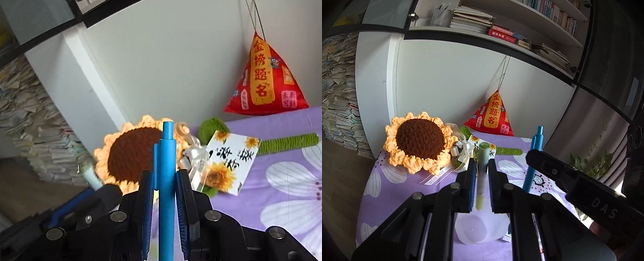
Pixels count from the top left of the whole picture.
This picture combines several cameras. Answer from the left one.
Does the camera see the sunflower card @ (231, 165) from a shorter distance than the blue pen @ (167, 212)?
no
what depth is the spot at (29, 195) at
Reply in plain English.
About 59.8 inches from the camera.
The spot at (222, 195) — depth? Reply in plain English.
12.2 inches or so.
